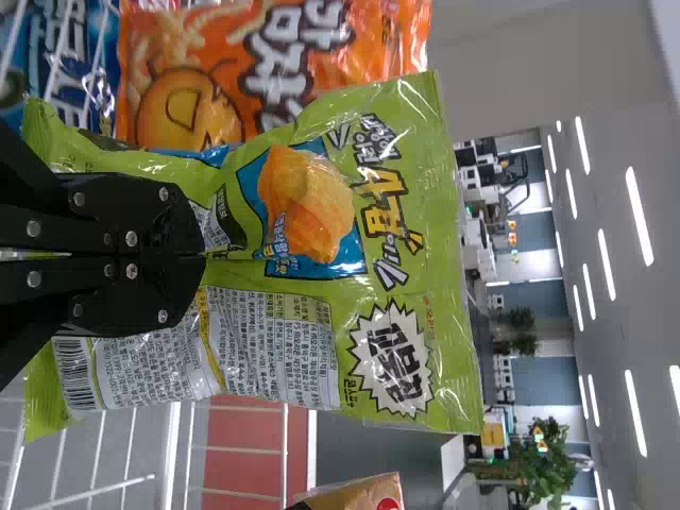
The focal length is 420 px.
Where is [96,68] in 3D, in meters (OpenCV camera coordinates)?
(-0.193, -0.144, 0.322)

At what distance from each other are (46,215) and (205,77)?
19.2 centimetres

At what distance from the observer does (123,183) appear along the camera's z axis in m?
0.127

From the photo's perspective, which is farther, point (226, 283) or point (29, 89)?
point (29, 89)

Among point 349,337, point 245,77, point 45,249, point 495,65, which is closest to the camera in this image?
point 45,249

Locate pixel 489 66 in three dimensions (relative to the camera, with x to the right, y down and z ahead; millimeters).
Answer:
(624, -807, 1798)

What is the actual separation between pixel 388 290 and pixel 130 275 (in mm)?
86

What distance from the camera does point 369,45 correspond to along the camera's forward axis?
266 millimetres

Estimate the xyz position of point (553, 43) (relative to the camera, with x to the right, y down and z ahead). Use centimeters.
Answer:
(83.0, -83.8, 165.4)

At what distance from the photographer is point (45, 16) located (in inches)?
12.34

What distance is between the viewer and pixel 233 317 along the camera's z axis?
167 millimetres

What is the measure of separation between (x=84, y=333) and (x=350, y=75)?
206mm

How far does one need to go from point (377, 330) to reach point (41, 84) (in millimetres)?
320

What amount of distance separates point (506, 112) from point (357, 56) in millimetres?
2022

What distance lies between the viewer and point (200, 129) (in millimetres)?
262

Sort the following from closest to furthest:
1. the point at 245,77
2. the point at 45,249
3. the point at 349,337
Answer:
the point at 45,249 < the point at 349,337 < the point at 245,77

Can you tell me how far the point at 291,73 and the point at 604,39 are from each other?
1.852 metres

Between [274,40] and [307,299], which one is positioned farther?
[274,40]

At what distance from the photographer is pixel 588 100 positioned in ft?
6.188

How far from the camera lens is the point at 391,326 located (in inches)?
5.95

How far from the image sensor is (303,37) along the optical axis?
26.3 centimetres

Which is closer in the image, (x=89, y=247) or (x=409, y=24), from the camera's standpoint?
(x=89, y=247)

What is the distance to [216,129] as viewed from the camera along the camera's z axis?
0.862 feet
